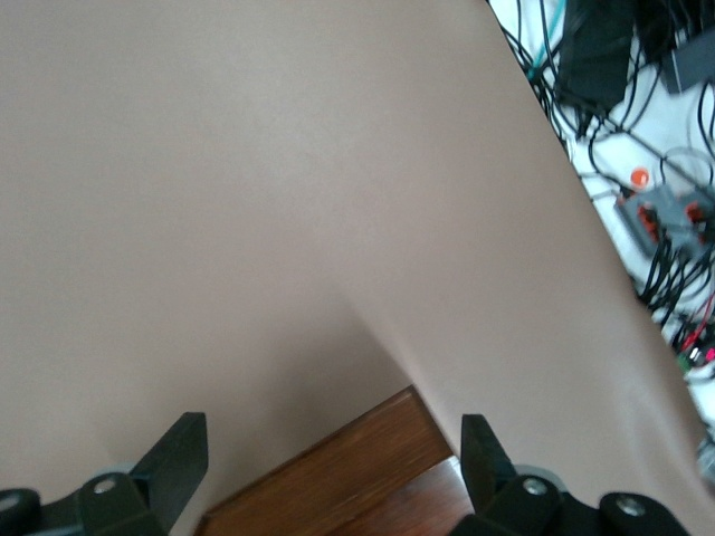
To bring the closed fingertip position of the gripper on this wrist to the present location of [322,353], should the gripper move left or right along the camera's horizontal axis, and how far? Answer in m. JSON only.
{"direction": "left", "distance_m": 0.043}

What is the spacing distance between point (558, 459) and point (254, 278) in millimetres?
510

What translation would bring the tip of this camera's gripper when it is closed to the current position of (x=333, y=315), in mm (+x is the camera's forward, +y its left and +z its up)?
(433, 28, 4)

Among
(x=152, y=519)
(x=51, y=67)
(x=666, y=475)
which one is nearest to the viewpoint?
(x=152, y=519)

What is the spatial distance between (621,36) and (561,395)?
0.51 m

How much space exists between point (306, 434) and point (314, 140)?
1.333 ft

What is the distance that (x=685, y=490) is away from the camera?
0.64 metres

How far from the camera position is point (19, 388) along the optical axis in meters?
0.57

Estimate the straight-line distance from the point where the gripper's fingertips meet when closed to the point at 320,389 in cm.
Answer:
45.1

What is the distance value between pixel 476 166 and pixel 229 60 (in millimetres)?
361

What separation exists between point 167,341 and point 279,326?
0.15 meters

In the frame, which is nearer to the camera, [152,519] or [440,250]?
[152,519]

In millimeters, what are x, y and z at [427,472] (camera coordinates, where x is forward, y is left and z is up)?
(396, -61, -184)

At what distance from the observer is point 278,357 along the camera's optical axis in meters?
0.59

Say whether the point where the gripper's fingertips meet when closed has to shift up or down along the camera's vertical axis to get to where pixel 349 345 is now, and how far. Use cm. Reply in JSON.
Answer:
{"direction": "down", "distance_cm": 3.9}

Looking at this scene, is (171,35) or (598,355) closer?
(171,35)

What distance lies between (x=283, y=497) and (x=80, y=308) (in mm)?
363

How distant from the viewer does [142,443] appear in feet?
1.94

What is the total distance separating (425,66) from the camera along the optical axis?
58.7 centimetres

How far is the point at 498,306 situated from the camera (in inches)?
24.07

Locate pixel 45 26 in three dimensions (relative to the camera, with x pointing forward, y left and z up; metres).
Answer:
(0.552, 0.405, 0.316)

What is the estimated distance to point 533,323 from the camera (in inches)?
24.24

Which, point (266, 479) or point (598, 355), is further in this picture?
point (598, 355)

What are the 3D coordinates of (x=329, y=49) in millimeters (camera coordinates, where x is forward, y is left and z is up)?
(578, 43, 300)

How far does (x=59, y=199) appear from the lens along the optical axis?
1.853ft

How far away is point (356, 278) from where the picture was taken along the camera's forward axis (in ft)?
1.96

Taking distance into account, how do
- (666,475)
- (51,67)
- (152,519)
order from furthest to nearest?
(666,475)
(51,67)
(152,519)
